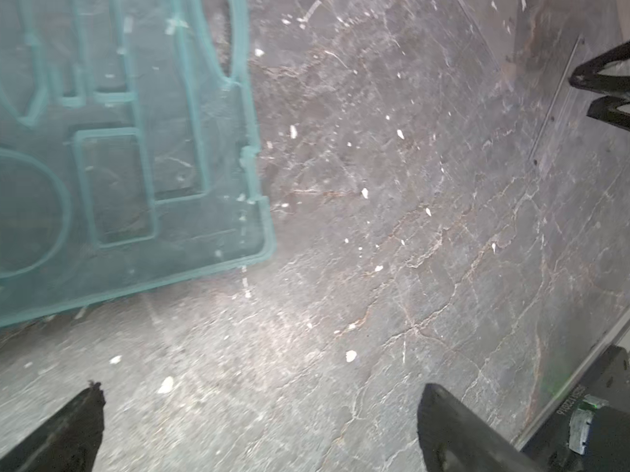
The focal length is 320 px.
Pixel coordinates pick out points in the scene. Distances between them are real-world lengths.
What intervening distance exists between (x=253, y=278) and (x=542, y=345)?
287mm

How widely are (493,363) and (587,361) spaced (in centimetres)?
14.9

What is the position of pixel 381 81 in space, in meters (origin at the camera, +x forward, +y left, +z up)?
(0.223, -0.042, 0.096)

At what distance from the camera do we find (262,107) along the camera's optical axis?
17.4 centimetres

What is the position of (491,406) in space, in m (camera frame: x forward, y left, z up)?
(0.289, -0.137, -0.127)

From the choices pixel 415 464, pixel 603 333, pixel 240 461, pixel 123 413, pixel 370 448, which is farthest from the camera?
pixel 603 333

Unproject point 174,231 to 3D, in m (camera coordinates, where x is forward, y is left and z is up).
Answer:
(0.149, 0.069, 0.002)

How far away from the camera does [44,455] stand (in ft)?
0.204

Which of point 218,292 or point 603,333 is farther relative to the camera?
point 603,333

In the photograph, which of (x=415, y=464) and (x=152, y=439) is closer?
(x=152, y=439)

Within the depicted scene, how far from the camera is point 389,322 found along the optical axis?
22.8 cm

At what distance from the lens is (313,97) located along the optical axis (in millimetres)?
194

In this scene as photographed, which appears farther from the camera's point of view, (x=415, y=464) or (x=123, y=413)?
(x=415, y=464)

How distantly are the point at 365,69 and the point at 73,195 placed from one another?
184mm

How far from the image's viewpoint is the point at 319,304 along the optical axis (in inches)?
7.78

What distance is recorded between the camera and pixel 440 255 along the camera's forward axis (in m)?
0.255

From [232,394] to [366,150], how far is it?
0.159 metres

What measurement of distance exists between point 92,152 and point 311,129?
118 mm

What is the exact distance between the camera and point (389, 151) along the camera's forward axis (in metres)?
0.227

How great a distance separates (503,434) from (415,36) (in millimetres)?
300

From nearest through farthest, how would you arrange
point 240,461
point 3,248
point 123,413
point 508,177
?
1. point 3,248
2. point 123,413
3. point 240,461
4. point 508,177

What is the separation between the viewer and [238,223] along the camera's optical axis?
16.7 centimetres

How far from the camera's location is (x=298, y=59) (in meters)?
0.188
